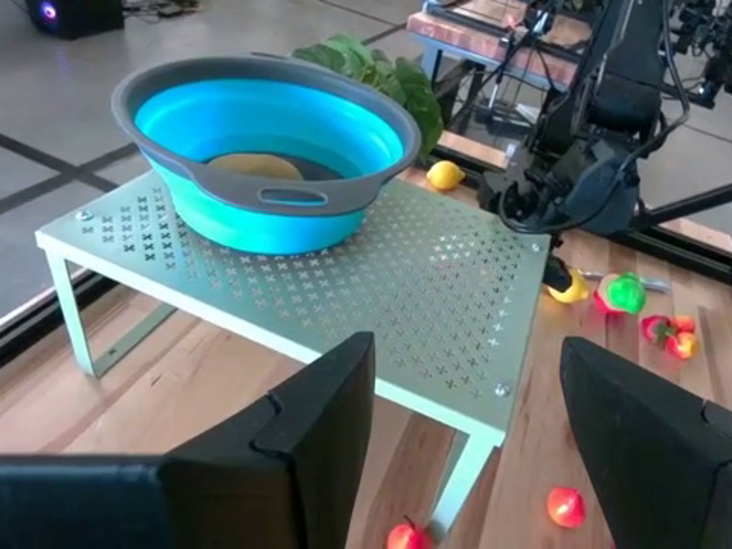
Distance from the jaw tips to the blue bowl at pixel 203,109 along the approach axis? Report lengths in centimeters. 30.7 centimeters
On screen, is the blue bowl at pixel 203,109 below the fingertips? no
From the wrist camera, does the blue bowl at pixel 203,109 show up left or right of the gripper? left
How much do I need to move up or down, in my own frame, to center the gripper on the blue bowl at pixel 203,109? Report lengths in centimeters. up: 4.9 centimeters
